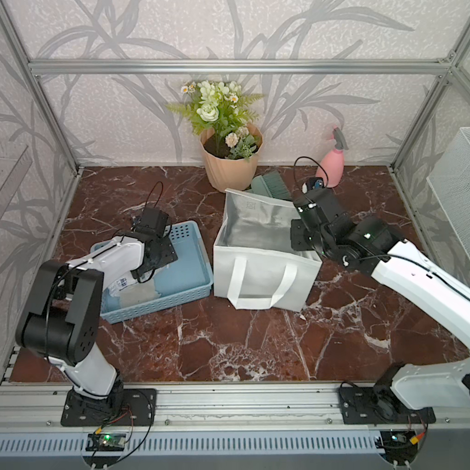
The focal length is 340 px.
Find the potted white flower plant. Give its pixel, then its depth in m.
(230, 141), 1.032 m
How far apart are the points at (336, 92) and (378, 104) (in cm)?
15.4
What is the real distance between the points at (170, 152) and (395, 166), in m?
0.835
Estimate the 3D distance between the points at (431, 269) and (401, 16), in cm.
72.4
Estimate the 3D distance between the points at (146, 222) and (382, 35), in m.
0.802
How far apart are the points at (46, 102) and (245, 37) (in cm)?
62.9
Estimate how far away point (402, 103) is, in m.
1.088
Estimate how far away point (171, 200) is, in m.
1.136
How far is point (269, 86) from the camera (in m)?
1.043
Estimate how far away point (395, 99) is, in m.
1.078
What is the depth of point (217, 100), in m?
0.932
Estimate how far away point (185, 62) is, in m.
0.962
